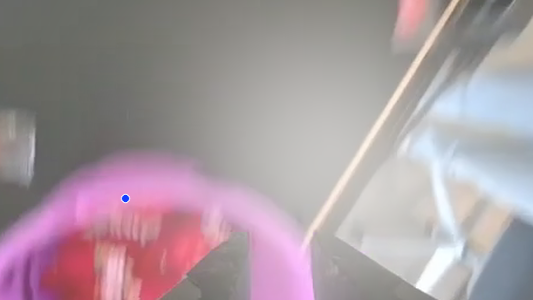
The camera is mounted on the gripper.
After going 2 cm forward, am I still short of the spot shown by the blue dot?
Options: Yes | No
Yes
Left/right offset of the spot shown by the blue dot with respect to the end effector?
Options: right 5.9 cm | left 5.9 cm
left 5.9 cm
